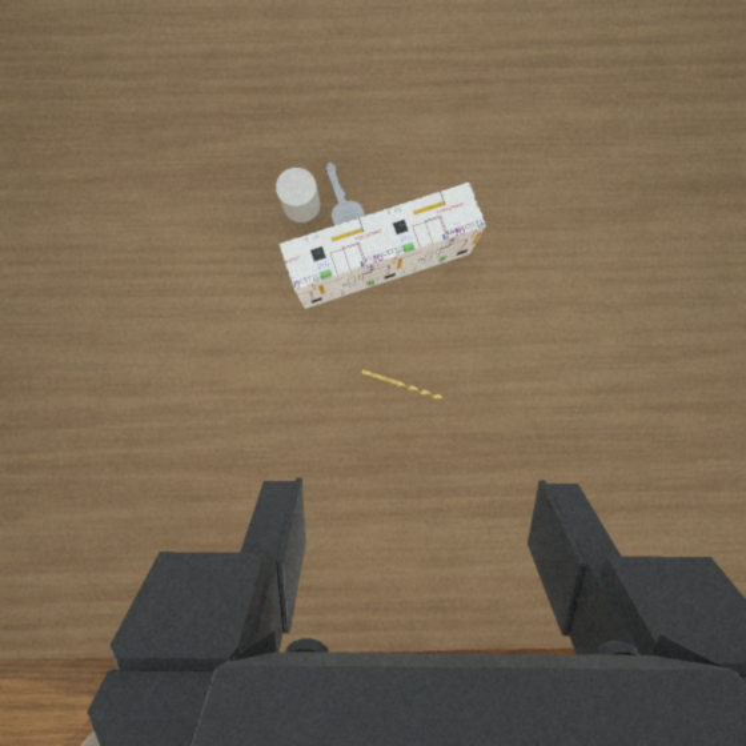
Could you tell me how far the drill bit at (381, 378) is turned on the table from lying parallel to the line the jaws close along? 18 degrees
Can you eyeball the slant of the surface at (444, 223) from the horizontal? 0 degrees
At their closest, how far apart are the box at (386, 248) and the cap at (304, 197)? 3.2 centimetres
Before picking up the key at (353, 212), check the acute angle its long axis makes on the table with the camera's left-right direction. 71 degrees
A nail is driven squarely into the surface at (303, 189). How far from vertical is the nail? 0 degrees
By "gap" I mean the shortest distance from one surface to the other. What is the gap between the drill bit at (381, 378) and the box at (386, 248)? 5.6 centimetres
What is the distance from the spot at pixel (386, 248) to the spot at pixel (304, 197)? 7.6 centimetres
